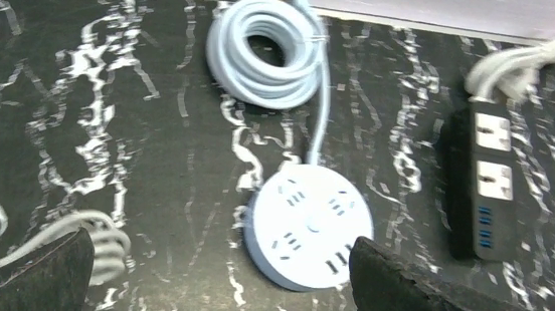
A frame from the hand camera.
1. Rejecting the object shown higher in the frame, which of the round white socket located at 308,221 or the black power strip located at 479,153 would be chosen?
The round white socket
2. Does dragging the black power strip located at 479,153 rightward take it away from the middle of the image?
Yes
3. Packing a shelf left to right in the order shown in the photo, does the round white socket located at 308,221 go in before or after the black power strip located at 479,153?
Before
